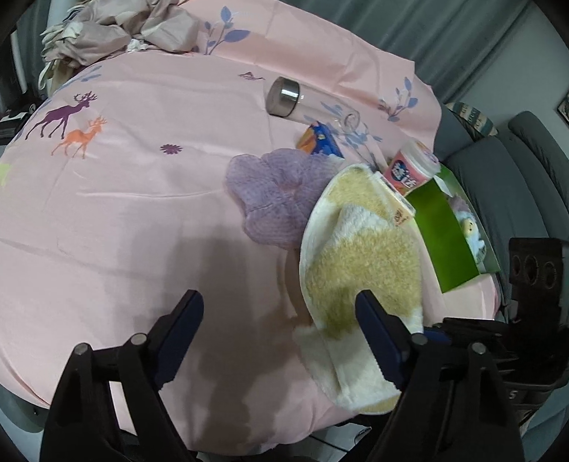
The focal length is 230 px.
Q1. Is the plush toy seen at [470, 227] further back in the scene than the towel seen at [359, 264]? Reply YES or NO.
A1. YES

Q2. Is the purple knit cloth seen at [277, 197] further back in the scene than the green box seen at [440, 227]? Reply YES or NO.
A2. NO

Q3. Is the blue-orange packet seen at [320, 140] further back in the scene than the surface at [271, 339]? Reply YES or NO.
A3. YES

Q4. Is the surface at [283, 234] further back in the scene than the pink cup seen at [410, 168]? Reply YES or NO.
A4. NO

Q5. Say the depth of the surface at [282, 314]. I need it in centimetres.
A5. Maybe 17.1 cm.

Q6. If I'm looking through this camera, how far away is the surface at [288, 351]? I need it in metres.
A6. Roughly 0.156 m from the viewpoint.

